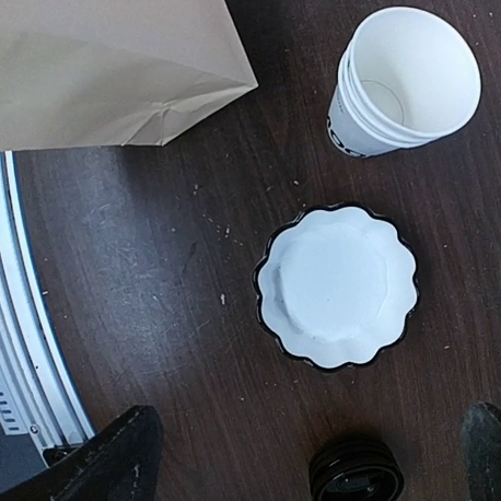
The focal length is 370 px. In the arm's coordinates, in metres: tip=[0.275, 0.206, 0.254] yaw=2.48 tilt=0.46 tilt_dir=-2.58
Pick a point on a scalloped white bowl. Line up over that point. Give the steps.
Scalloped white bowl: at (336, 276)
Going straight down, the gripper lands at: (268, 306)
Offset right in the image ≈ 0.062 m
Offset up in the image ≈ 0.021 m
Image right, in the arm's axes = (cos(yaw), sin(yaw)) = (cos(2.48), sin(2.48)) = (-0.789, 0.614)
Image up, in the arm's axes = (-sin(yaw), cos(yaw)) = (-0.614, -0.789)
Move = offset right · image right + offset up · image up = 0.062 · (-0.789, 0.614) + 0.021 · (-0.614, -0.789) = (-0.062, 0.021) m
Goal = tip + move = (0.275, 0.206) + (-0.062, 0.021) = (0.213, 0.227) m
Length of the move = √((-0.062)² + 0.021²) = 0.065 m
Lined up before moving (within 0.02 m)? 0.065 ≥ 0.02, so no
